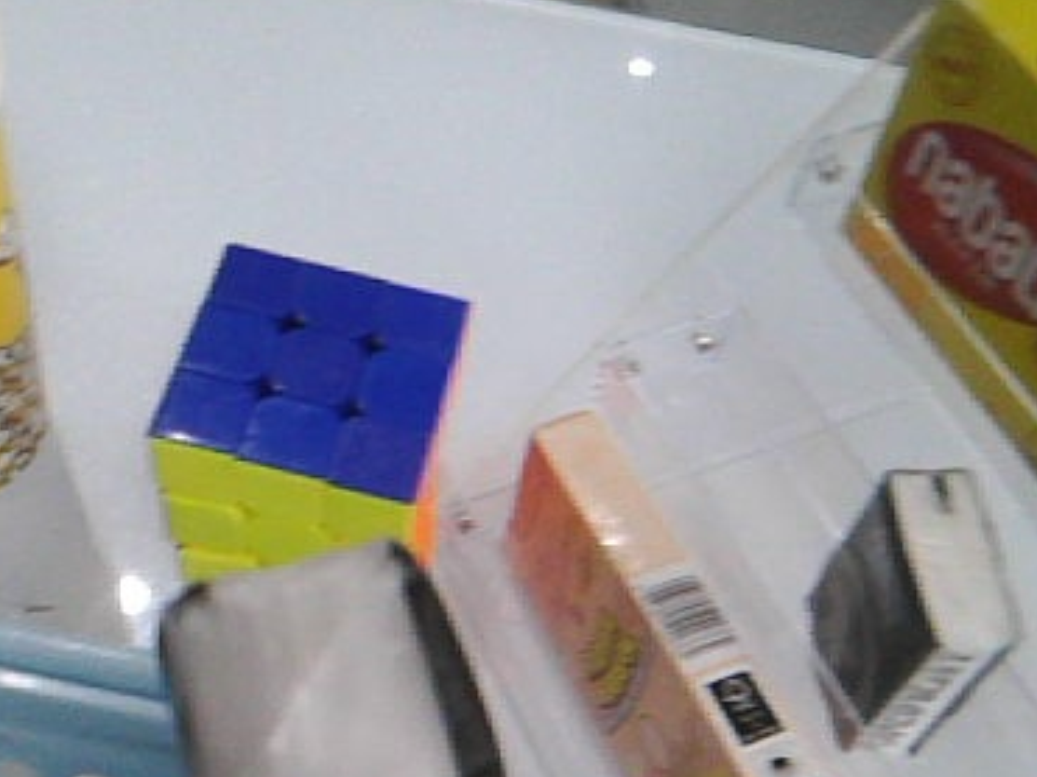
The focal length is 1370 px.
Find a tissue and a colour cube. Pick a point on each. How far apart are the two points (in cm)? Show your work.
Tissue: at (325, 728), depth ≈ 10.0 cm
Colour cube: at (297, 406), depth ≈ 44.5 cm
Gap across the image ≈ 6.2 cm
Depth gap = 44.5 − 10.0 = 34.5 cm
Total distance = √(gap across the image² + depth gap²) = √(6.2² + 34.5²) = 35.1 cm
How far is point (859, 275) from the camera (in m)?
0.417
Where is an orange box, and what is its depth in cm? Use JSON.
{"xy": [672, 644], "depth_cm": 41.2}
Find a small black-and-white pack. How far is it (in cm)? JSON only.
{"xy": [909, 613], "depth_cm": 36.1}
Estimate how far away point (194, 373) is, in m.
0.449
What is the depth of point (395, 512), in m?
0.432
